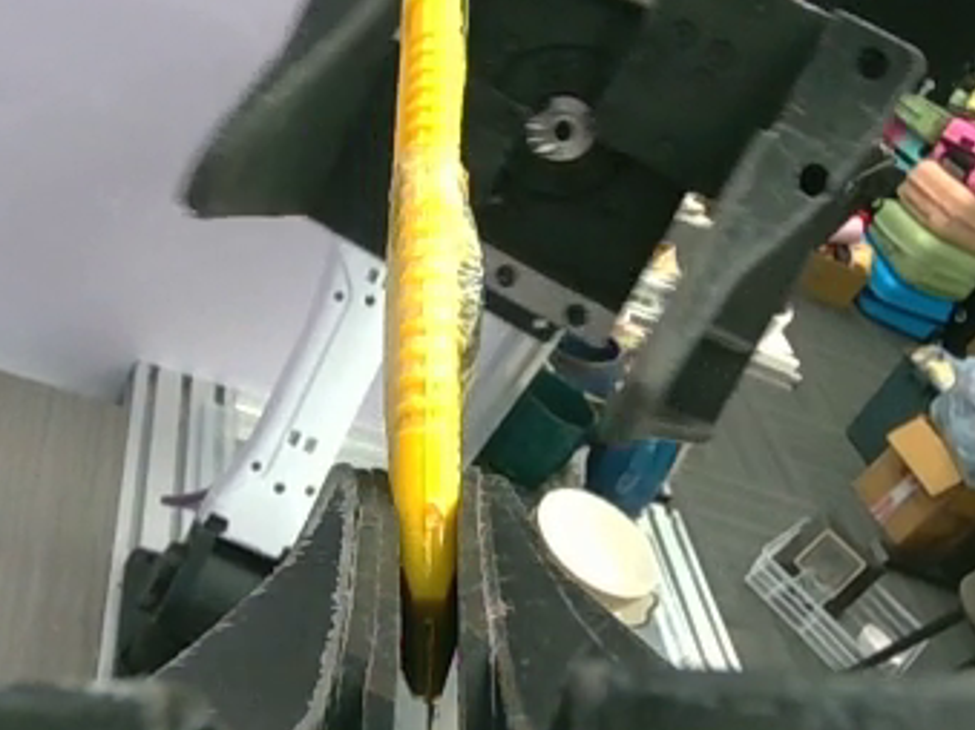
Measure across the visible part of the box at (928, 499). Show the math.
Real size ≈ 32.4 cm
Opposite edges: (883, 454), (964, 535)
Size in the image = √((964 − 883)² + (535 − 454)²) = 115 px
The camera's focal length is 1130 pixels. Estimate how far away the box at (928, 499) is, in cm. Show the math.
Distance from the camera = focal length × real size / size in the image = 1130 × 32.4 / 115 = 318.4 cm
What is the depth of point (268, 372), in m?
0.97
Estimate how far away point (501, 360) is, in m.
1.00
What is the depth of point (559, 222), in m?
0.28
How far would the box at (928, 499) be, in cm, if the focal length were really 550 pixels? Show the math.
Distance from the camera = focal length × real size / size in the image = 550 × 32.4 / 115 = 155.0 cm
